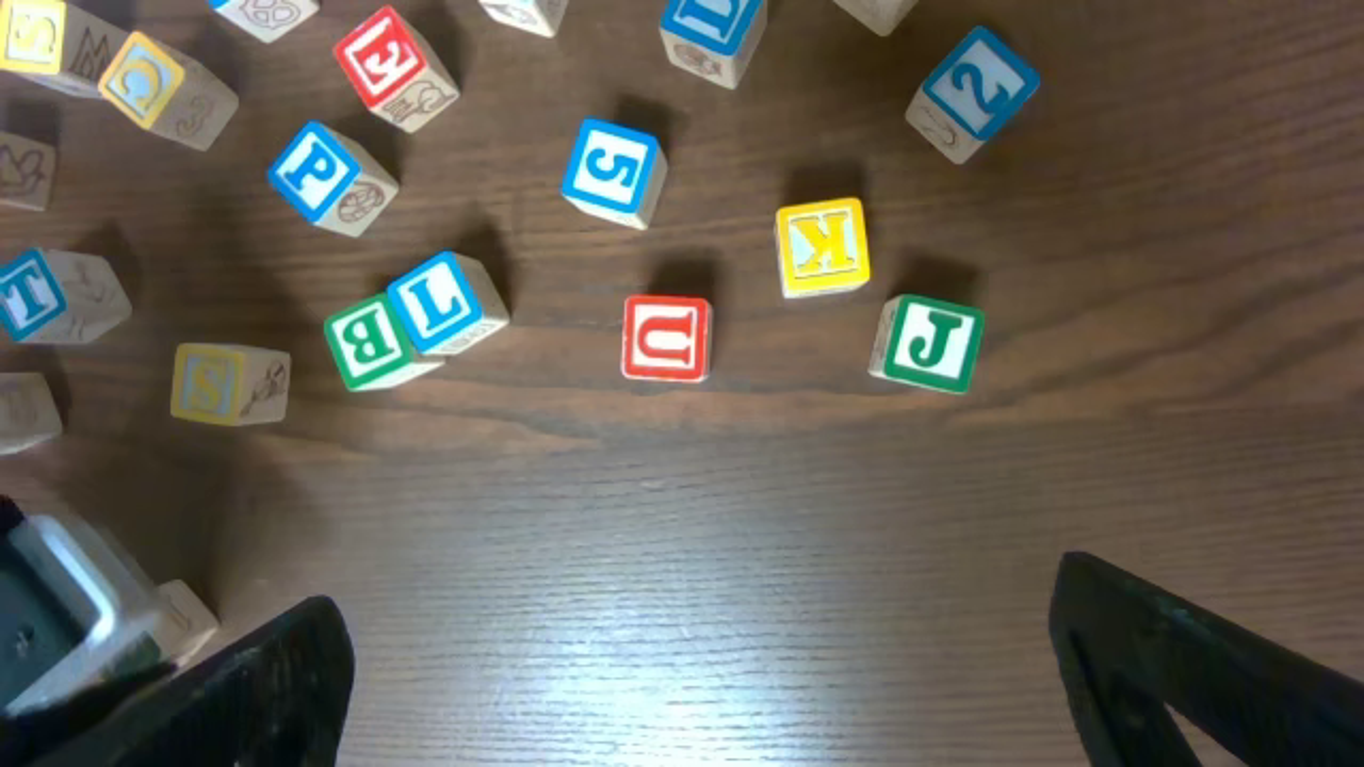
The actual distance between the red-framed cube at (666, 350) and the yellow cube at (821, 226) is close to 70 mm.
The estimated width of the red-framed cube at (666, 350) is 32 mm.
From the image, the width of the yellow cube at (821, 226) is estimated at 31 mm.
